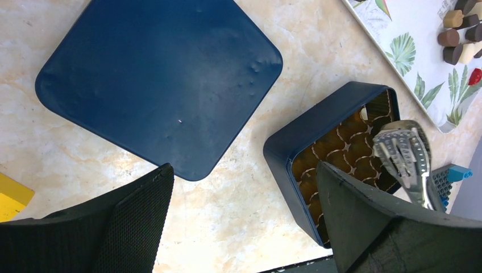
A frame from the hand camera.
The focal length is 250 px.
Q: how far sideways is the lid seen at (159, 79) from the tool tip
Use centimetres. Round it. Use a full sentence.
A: The lateral shift required before the jaws line up with the lid seen at (159, 79) is 8 centimetres left.
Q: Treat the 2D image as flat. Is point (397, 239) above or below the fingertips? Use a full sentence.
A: Point (397, 239) appears below the fingertips in the 2D image.
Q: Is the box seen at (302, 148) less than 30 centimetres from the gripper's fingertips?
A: yes
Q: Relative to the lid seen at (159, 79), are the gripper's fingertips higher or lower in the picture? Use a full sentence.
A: In the picture, the gripper's fingertips appear lower than the lid seen at (159, 79).
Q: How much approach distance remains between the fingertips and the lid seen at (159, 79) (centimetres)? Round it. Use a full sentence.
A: Moving straight along its axis, the tool tip reaches the level of the lid seen at (159, 79) after 12 centimetres.
